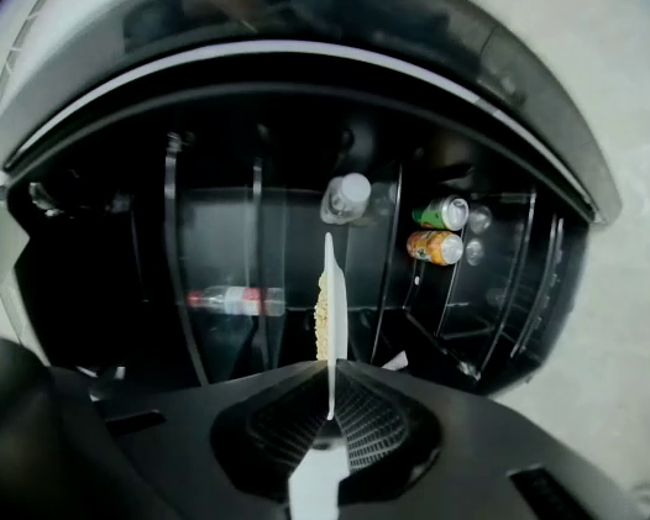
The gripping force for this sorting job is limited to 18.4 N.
Query: How far away from the viewer does the red-labelled bottle at (x=232, y=301) sit, in inches? No need to be exact.
Result: Around 15 inches.
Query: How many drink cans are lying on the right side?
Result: Two cans
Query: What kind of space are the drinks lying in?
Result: They are inside a dark container split up by dividers.
Query: Tell me how far it is between the orange can at (x=435, y=247) and the red-labelled bottle at (x=232, y=301). Measure in inches. No need to be exact.
Result: Just about 16 inches.
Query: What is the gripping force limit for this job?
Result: 18.4 N
Query: Checking: how far is the orange can at (x=435, y=247) from my camera right now, in inches? No need to be exact.
Result: The depth is 12 inches.
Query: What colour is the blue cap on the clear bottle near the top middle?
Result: White
